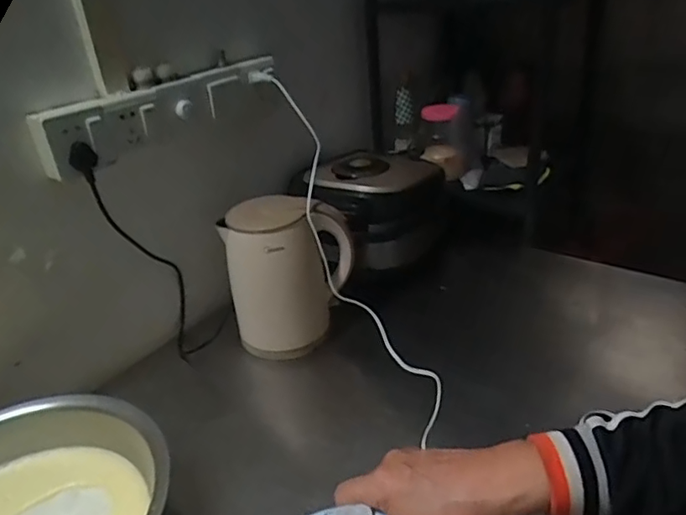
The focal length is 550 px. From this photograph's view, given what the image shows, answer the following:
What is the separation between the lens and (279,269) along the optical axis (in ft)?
2.71

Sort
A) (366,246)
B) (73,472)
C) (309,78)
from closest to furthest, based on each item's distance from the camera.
(73,472) → (366,246) → (309,78)

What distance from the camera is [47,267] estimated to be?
2.508ft

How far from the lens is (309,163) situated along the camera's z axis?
93.2 centimetres

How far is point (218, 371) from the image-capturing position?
35.46 inches

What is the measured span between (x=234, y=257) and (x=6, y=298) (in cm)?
31.5

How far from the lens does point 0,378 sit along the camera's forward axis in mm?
776

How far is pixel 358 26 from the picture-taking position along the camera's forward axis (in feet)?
3.73

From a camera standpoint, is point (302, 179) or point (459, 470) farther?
point (302, 179)

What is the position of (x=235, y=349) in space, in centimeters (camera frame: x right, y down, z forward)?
(-18.2, 15.5, 92.5)

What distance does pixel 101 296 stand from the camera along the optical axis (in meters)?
0.80

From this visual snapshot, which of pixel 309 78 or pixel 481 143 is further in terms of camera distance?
pixel 481 143

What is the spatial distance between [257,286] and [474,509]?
55.2 centimetres

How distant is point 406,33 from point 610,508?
1.09 m

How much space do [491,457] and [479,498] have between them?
3.0 cm

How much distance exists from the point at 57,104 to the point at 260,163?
33.0cm

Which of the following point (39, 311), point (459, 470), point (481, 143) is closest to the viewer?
point (459, 470)

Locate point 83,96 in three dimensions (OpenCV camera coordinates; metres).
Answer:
(-0.355, -0.220, 0.748)

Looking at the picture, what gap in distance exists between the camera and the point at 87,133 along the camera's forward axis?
718 mm

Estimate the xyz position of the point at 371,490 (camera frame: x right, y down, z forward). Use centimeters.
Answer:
(2.0, 16.5, 38.8)

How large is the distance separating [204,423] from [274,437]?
11.2 centimetres

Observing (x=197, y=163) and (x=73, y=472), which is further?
(x=197, y=163)

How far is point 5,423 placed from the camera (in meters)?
0.68
